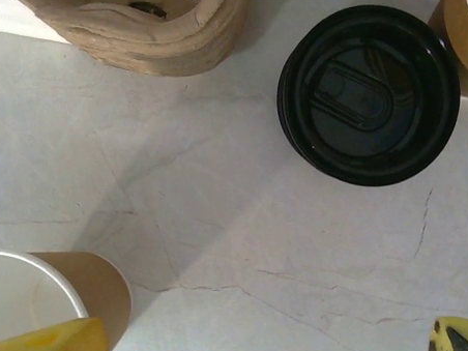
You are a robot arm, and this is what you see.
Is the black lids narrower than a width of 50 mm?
No

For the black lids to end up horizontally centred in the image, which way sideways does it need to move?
Left

